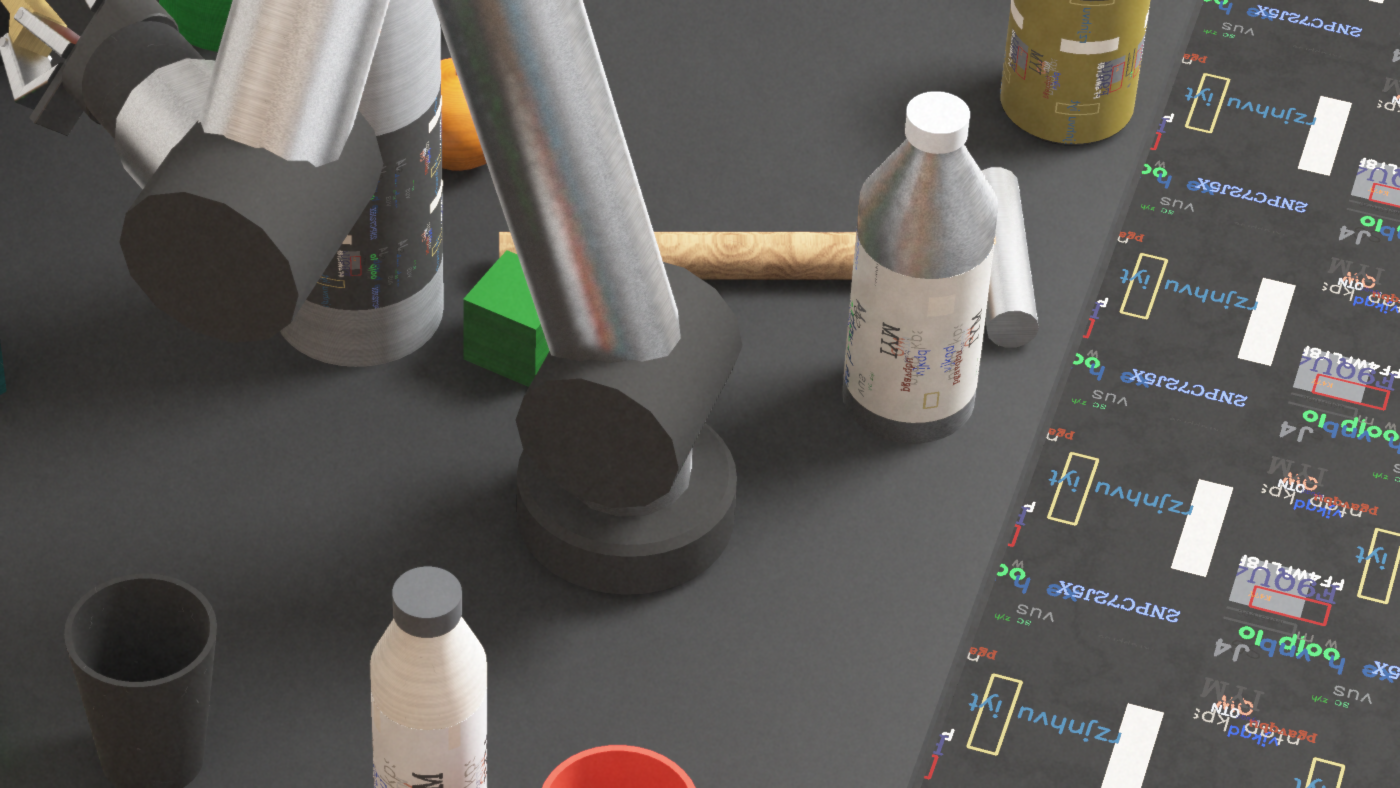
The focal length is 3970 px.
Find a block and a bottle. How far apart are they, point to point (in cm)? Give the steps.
Block: at (504, 323), depth ≈ 199.9 cm
Bottle: at (920, 280), depth ≈ 192.3 cm
Offset in the image plane ≈ 20.6 cm
Depth offset = 199.9 - 192.3 = 7.6 cm
Distance = √(offset in the image plane² + depth offset²) = √(20.6² + 7.6²) = 22.0 cm
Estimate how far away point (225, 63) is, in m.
1.66
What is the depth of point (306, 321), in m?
2.01
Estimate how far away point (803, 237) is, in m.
2.07
